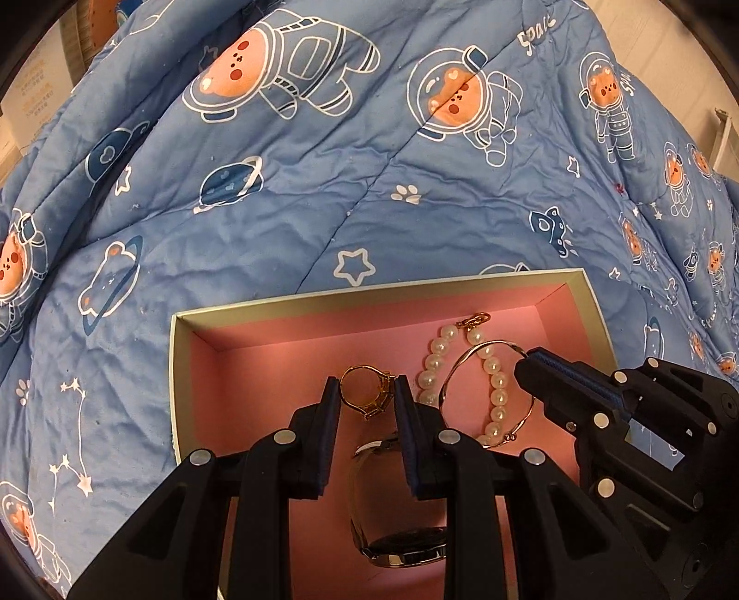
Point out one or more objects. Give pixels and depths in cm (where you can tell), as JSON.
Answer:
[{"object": "pink-lined box", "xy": [277, 337], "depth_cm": 12.4}, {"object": "gold ring", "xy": [365, 390]}, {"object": "thin gold bangle", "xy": [467, 355]}, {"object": "blue astronaut-print quilt", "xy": [324, 184], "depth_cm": 17.1}]

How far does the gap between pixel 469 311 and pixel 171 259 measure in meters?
0.174

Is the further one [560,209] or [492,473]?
[560,209]

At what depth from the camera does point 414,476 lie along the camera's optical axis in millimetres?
69

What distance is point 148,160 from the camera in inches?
4.57

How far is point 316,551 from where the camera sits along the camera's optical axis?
0.321 feet

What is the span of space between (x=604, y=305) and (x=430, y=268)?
0.565 ft

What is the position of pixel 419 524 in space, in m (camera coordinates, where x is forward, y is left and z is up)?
(0.110, -0.025, -0.106)

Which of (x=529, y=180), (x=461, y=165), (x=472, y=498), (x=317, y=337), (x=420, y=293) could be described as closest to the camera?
(x=472, y=498)

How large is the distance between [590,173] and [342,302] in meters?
0.319

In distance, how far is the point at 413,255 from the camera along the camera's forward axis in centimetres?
16.2

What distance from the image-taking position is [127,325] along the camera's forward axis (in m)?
0.116

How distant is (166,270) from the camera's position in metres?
0.133

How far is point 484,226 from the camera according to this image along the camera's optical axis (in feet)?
0.607

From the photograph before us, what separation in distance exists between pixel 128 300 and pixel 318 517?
0.512 ft

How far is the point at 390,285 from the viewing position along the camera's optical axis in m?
0.101

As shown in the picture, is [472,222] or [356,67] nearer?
[356,67]

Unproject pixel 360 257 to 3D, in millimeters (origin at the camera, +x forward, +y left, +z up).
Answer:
(156, 5, 30)
